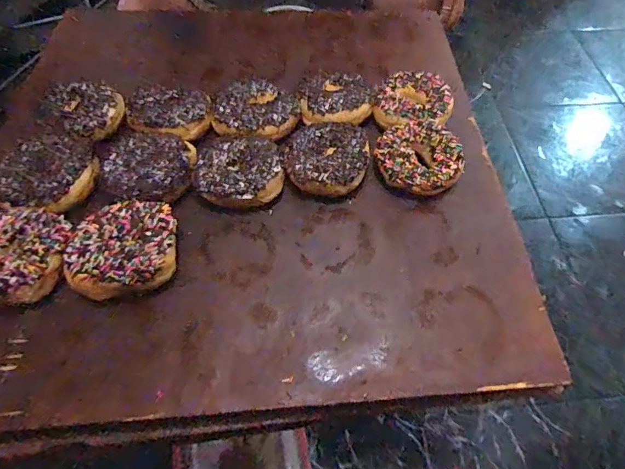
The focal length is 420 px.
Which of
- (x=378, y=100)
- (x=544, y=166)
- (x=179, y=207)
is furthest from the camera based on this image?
(x=544, y=166)

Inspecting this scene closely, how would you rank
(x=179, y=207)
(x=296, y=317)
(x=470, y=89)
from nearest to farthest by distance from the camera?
(x=296, y=317), (x=179, y=207), (x=470, y=89)

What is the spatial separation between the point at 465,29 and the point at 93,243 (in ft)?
4.51

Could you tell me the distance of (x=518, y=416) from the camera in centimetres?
74.3

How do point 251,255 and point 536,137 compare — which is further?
point 536,137

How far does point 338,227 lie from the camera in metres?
0.43

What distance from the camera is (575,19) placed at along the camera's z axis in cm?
144.6

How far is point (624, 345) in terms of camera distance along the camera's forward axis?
2.592 ft

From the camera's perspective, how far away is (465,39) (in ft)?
4.32

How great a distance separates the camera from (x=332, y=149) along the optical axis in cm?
44.9

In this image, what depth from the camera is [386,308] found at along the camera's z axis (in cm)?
39.1

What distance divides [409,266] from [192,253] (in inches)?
8.31

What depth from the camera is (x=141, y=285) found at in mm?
393

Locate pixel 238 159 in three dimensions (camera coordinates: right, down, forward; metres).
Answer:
(-0.077, -0.080, 0.451)

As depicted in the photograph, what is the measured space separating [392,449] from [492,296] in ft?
1.56

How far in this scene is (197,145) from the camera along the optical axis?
0.49 metres

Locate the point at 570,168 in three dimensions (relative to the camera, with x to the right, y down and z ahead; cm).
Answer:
(68.0, -17.2, 104.3)

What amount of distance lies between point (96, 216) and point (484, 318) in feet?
1.22

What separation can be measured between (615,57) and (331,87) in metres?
1.34

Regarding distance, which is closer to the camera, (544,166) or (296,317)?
(296,317)

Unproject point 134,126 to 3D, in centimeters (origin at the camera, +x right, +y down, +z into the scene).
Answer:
(-19.4, -12.1, 47.8)

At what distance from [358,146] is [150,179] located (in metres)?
0.21

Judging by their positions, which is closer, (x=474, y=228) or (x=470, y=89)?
(x=474, y=228)
